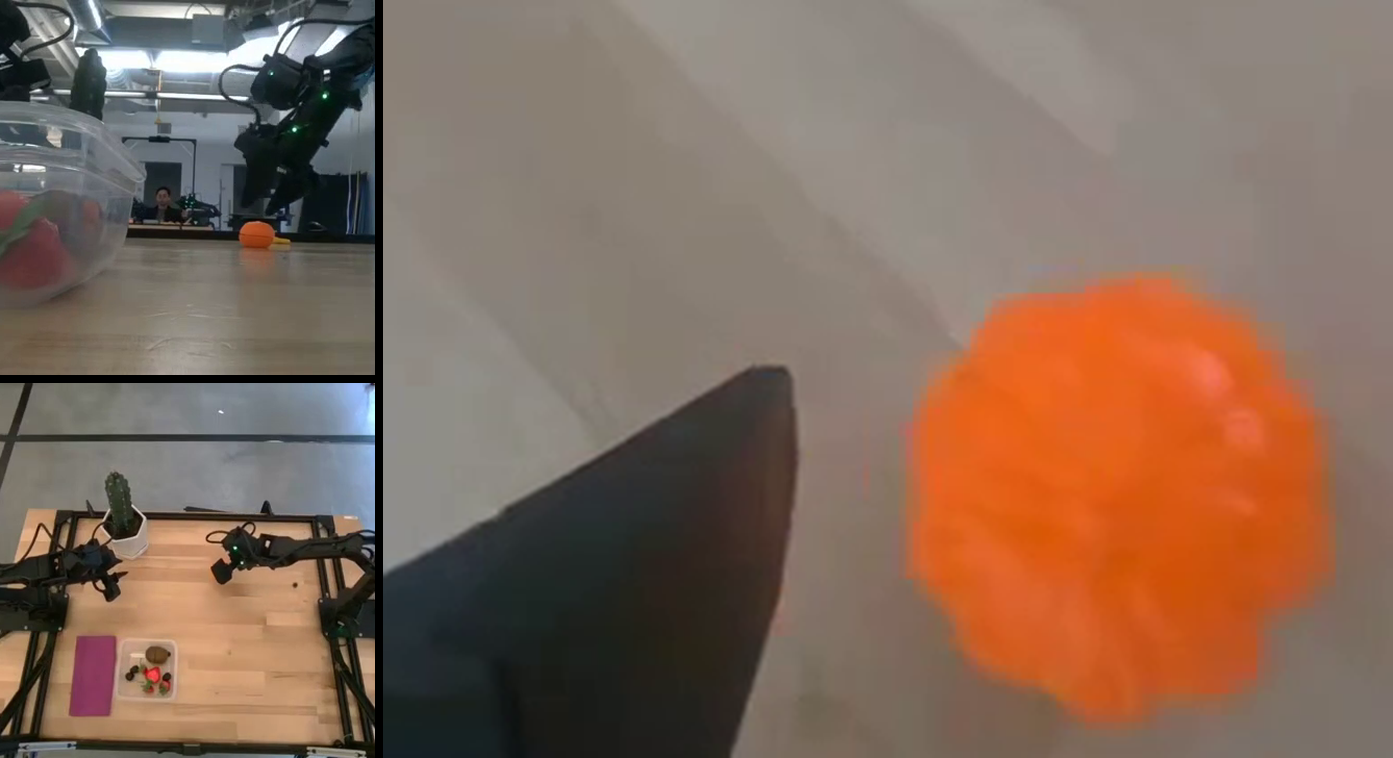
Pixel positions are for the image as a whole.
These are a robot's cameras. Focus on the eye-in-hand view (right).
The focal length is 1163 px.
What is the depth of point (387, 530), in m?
0.178
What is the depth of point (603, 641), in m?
0.068
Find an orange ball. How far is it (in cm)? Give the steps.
Location: (1115, 494)
Edges: (1118, 281), (1118, 720)
Size in the image = 720 − 281 = 439 px
Real size ≈ 5.2 cm
Depth = focal length × real size ÷ size in the image = 1163 × 5.2 ÷ 439 = 13.8 cm
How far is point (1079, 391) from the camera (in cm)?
13.6
